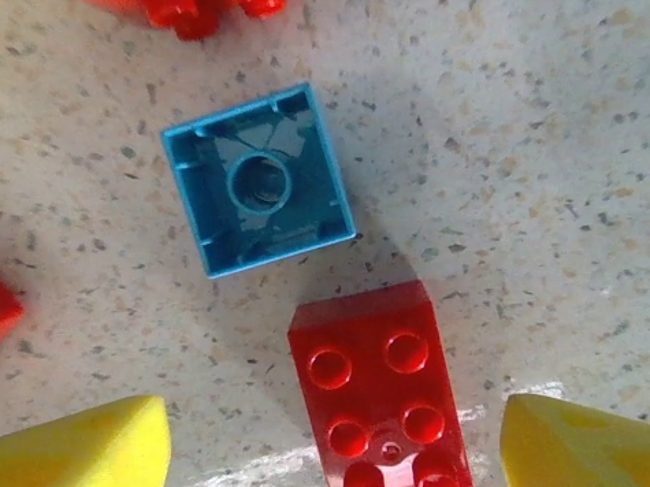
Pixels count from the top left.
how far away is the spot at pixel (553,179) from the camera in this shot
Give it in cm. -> around 12.5 centimetres
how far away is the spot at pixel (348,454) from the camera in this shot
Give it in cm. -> around 11.4 centimetres
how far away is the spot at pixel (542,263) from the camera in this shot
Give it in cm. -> around 12.9 centimetres
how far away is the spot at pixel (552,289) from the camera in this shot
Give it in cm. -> around 13.0 centimetres
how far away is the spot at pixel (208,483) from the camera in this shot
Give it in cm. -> around 14.5 centimetres
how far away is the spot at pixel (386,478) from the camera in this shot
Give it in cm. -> around 11.7 centimetres
